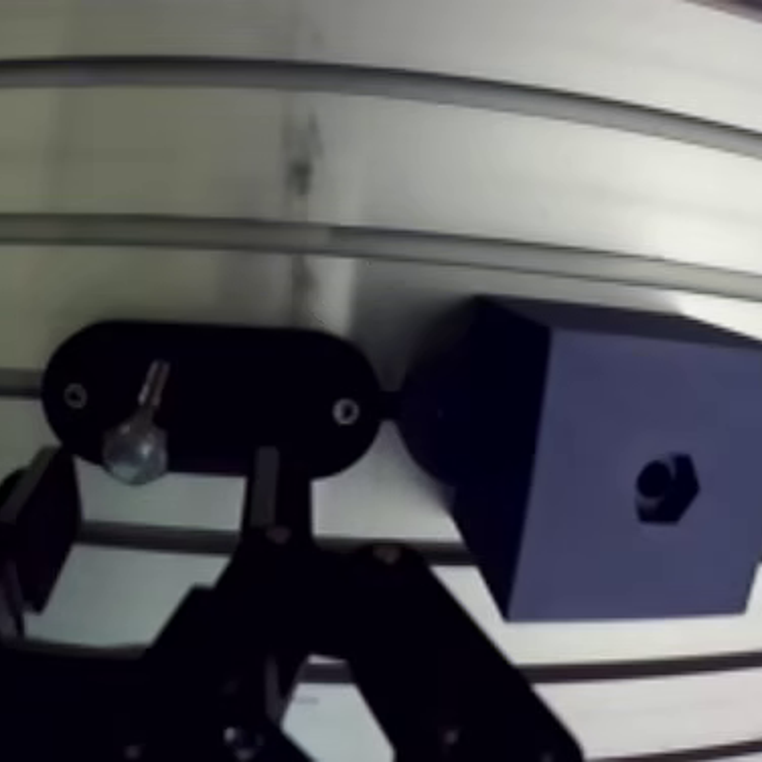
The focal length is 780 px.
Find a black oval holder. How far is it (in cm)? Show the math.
Location: (272, 388)
Edge pixels: (43, 391), (383, 407)
Size in pixels = sqrt((383 - 43)**2 + (407 - 391)**2) = 340 px
Real size ~ 10.3 cm
Depth = focal length * real size / size in pixels = 780 * 10.3 / 340 = 23.6 cm
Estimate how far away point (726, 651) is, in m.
0.27
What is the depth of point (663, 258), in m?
0.23
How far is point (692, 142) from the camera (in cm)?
22.5
